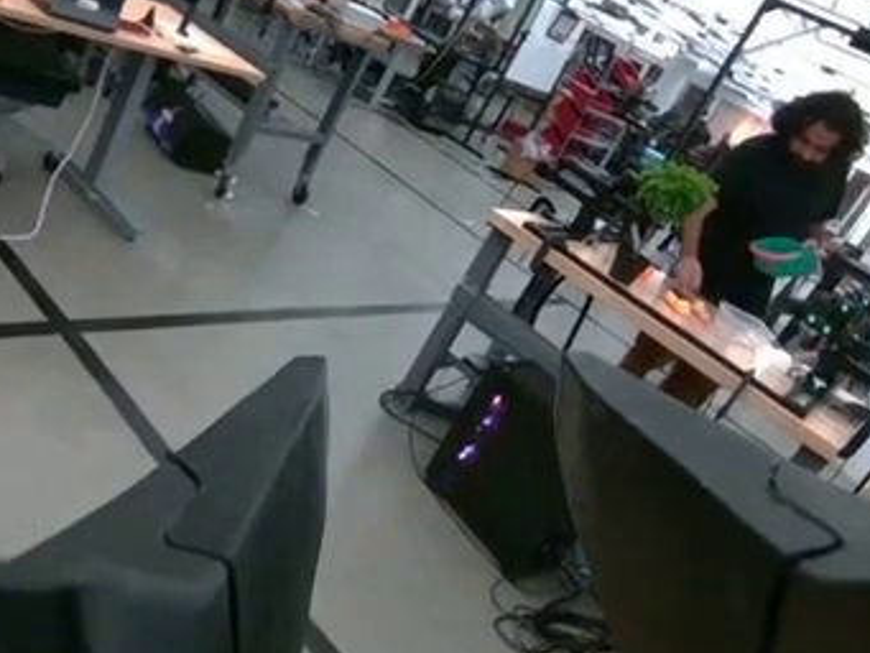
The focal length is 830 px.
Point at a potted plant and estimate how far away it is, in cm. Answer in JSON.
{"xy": [672, 192], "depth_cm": 263.4}
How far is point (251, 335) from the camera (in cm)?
303.6
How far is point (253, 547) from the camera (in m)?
0.06
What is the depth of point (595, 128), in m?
4.71
